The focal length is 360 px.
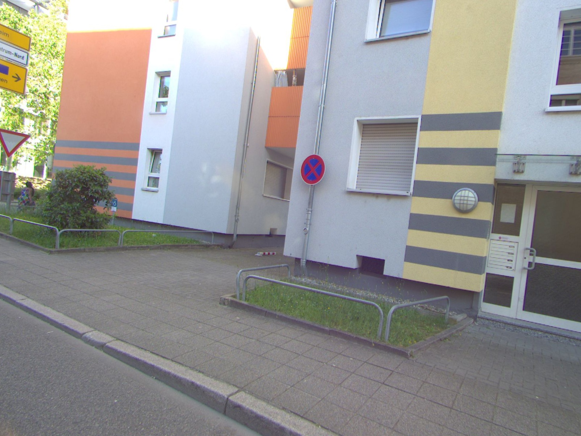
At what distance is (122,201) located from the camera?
14.5 meters

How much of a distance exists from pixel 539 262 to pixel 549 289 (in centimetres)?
41

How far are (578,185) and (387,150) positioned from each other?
3071 mm

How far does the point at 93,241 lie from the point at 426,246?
7.96 metres

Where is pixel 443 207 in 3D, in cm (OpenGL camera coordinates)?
(259, 18, -588)

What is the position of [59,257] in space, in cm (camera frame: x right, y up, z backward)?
(-498, -82, -809)

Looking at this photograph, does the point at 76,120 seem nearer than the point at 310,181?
No

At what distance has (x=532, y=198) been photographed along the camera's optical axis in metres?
5.53

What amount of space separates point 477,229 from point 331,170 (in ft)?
9.42

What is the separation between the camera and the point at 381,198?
648 cm

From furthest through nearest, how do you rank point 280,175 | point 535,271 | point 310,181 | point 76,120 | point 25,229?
point 76,120 > point 280,175 > point 25,229 > point 310,181 > point 535,271

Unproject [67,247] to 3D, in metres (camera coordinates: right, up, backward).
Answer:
(-5.12, -0.67, -8.63)

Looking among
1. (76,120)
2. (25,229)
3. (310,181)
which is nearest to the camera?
(310,181)

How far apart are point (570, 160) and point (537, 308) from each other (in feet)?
7.32

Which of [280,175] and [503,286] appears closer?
[503,286]

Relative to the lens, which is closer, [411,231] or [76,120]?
[411,231]

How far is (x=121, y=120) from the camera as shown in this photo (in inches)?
583

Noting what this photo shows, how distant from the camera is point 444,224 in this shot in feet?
19.1

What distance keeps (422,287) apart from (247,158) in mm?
8134

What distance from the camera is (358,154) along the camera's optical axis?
7045mm

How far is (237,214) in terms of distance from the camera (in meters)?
12.2

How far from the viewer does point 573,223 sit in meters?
6.75

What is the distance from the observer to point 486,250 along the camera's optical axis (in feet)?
18.0
